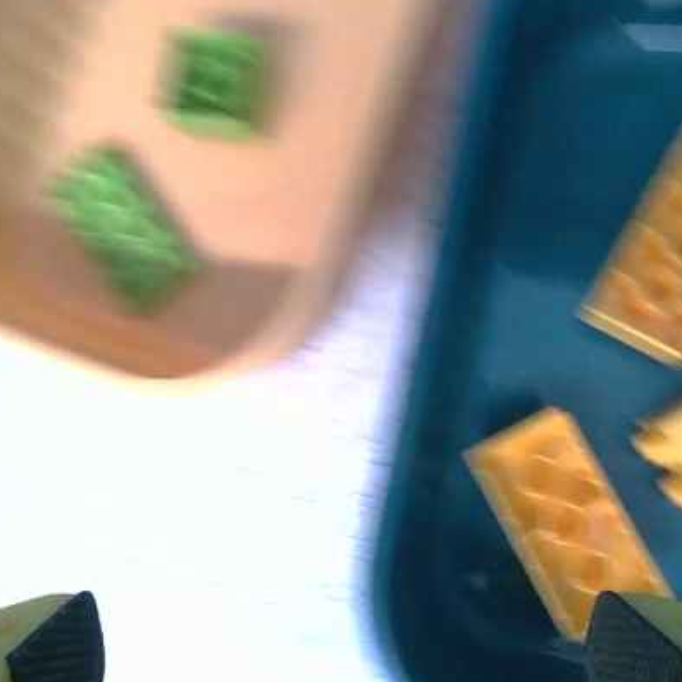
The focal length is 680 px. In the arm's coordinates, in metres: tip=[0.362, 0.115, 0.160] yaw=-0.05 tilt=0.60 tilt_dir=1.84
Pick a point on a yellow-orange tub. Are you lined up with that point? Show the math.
Yellow-orange tub: pixel (316, 130)
Going straight down, the gripper lands at: (419, 534)
Error right in the picture ≈ -0.039 m
Error up in the picture ≈ 0.144 m
Picture right, in the arm's axes = (cos(yaw), sin(yaw)) = (cos(-0.05), sin(-0.05)) = (0.999, -0.050)
Picture up, in the arm's axes = (-sin(yaw), cos(yaw)) = (0.050, 0.999)
Move = error right × picture right + error up × picture up = -0.039 × (0.999, -0.050) + 0.144 × (0.050, 0.999) = (-0.032, 0.146) m
Target = tip + move = (0.362, 0.115) + (-0.032, 0.146) = (0.330, 0.261) m
Length of the move = √((-0.032)² + 0.146²) = 0.149 m
Lined up (within 0.02 m)? 0.149 ≥ 0.02, so no
